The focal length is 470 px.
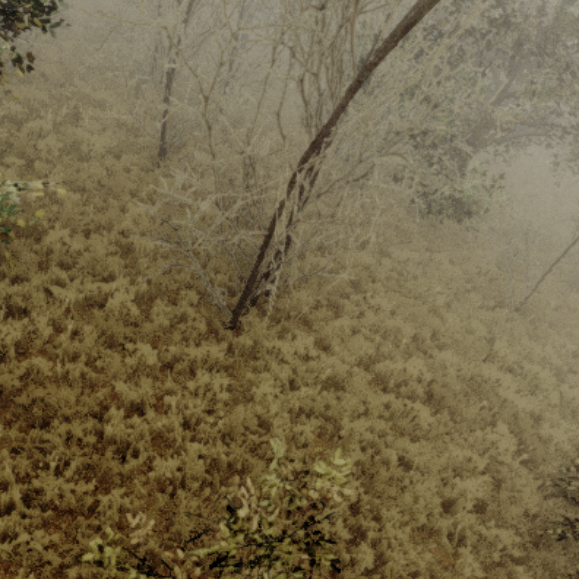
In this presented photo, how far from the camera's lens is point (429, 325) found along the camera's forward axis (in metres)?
10.3

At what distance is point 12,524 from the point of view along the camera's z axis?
4442 millimetres

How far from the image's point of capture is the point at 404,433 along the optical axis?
25.7ft

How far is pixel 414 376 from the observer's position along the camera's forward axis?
8342 mm

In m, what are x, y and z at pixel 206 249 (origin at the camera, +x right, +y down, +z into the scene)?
(-1.24, -0.57, 6.87)

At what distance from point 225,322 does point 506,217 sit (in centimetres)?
1298

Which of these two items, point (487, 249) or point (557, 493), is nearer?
point (557, 493)

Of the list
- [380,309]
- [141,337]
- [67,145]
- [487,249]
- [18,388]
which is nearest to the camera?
[18,388]

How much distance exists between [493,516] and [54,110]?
43.3 ft

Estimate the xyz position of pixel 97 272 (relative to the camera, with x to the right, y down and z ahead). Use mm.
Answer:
(-3303, -268, 7816)

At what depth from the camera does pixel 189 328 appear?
7492 mm

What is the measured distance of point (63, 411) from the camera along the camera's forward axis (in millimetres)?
5432

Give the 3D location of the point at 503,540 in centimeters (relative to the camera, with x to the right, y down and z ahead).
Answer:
(285, 337, 631)

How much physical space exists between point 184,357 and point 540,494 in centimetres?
590

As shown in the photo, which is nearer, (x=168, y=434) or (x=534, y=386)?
(x=168, y=434)

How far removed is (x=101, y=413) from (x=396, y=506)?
4176 millimetres

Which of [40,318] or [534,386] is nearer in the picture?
[40,318]

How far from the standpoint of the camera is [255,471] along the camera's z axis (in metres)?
5.80

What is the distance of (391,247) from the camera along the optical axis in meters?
12.5

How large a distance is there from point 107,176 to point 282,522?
9.75 meters

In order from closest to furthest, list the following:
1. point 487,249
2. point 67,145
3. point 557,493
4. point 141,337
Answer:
point 141,337, point 557,493, point 67,145, point 487,249

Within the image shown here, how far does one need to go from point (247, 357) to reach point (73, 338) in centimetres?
279

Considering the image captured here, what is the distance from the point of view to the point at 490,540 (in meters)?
6.41
